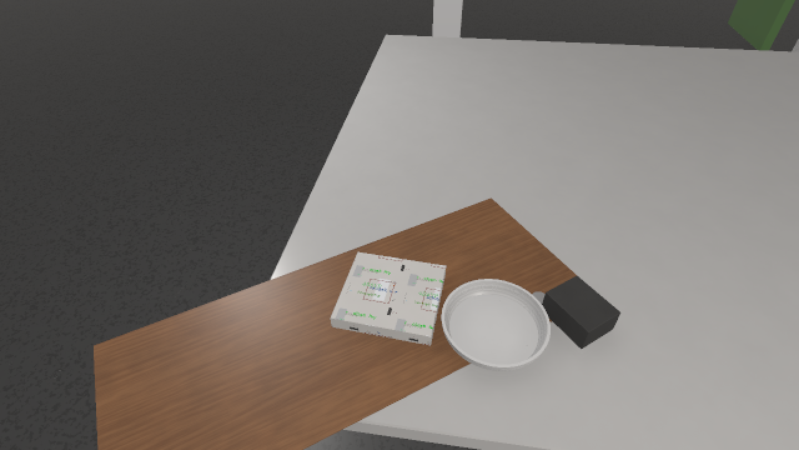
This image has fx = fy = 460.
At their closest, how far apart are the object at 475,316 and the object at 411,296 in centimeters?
0.7 centimetres
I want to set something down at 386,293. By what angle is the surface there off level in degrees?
0°
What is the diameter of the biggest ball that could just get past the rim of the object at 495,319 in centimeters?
12.8 centimetres
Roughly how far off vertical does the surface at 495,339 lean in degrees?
90°
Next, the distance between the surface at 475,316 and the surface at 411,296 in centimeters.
8.8 centimetres
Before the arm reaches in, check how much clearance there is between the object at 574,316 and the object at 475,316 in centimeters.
0.8 centimetres
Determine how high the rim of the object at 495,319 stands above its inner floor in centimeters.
1.9 centimetres
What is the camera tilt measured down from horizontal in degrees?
42°
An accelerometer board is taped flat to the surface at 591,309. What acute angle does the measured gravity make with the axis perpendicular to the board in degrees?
0°
